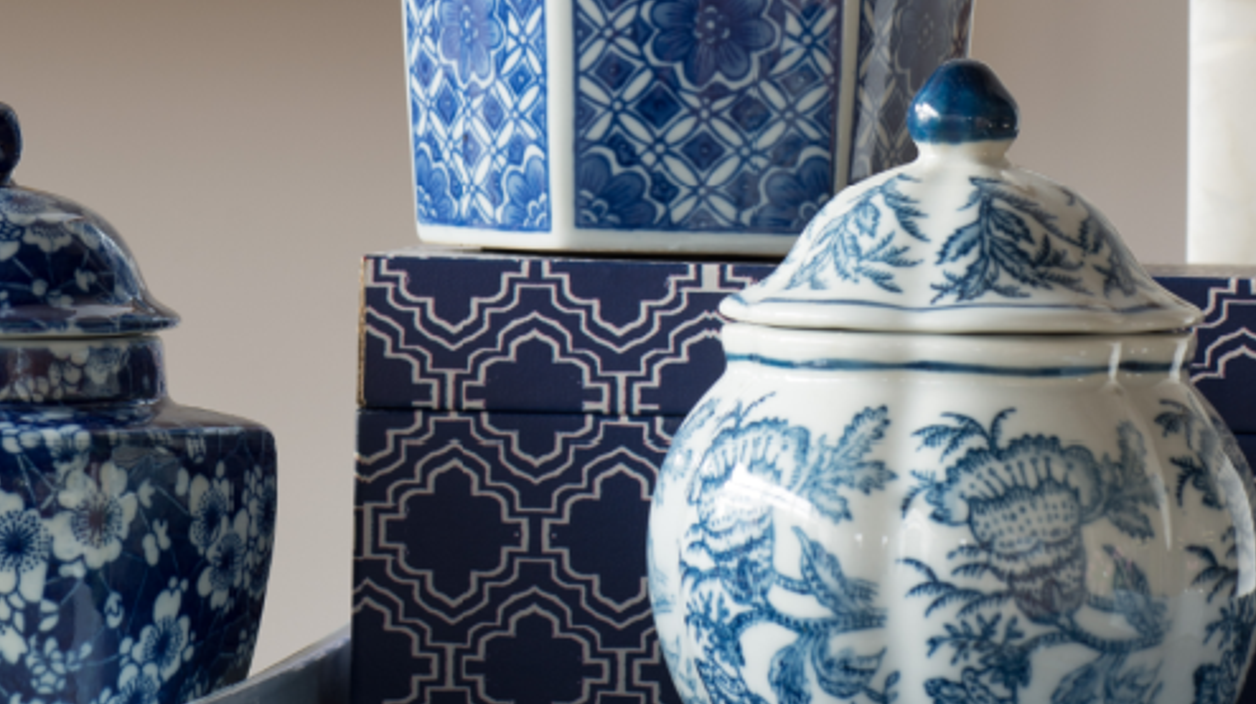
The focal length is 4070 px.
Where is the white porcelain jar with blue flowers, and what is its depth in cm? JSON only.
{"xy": [962, 496], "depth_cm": 96.3}
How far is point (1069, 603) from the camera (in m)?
0.964
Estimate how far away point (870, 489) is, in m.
0.966
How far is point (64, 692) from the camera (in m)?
1.038
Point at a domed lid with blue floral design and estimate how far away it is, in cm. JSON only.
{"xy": [959, 242], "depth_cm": 98.3}
